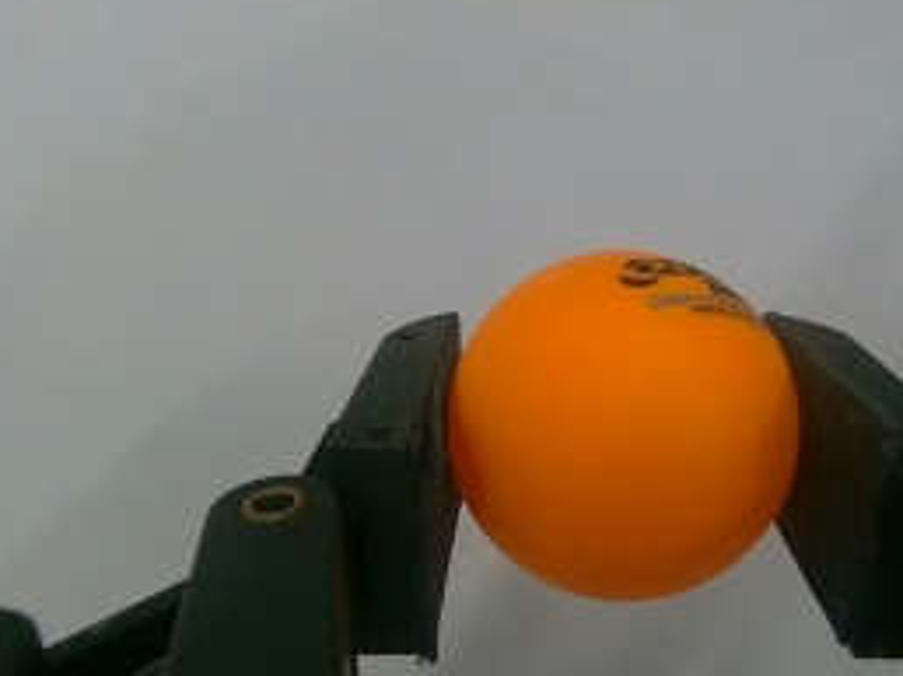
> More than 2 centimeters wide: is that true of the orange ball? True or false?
True
